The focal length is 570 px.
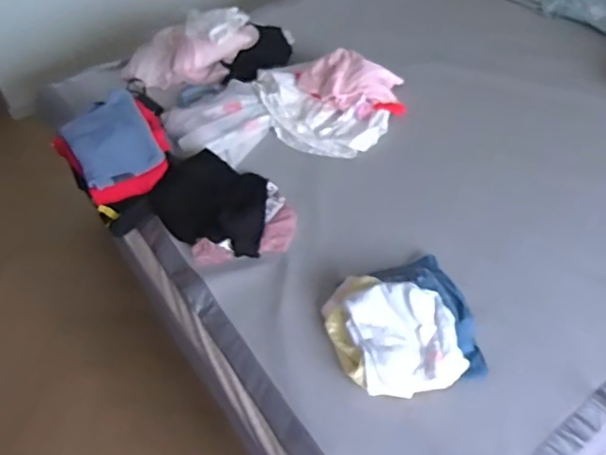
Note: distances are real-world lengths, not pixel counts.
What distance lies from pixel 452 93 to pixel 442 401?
84.0cm

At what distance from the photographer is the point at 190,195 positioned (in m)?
1.514

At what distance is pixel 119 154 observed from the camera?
4.742 ft

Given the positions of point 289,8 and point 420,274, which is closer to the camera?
point 420,274

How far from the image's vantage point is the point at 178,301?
1.307 meters

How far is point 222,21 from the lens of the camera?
1.806m

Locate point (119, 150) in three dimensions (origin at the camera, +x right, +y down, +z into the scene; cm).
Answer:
(-45.5, -19.1, 144.8)

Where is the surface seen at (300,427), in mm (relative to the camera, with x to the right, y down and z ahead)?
(-5, 373, 1068)

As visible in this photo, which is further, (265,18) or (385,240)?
(265,18)

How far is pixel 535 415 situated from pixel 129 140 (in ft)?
3.668

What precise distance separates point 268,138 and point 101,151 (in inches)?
17.58

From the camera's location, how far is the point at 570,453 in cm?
100.0

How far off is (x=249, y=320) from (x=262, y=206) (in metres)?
0.326

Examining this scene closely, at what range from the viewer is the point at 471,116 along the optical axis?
1495 mm

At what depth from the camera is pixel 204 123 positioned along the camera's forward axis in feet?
5.294

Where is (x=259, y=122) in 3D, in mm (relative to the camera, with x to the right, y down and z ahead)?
(-124, -302, 1655)

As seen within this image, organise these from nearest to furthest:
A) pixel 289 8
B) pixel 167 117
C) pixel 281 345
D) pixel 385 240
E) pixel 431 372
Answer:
pixel 431 372, pixel 281 345, pixel 385 240, pixel 167 117, pixel 289 8

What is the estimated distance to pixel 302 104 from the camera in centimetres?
168.3

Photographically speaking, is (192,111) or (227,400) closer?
(227,400)

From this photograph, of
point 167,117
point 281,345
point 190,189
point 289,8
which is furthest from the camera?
point 289,8

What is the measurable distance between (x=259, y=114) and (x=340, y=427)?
0.946 meters

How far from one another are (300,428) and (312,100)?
0.971 meters

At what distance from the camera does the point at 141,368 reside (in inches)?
72.78
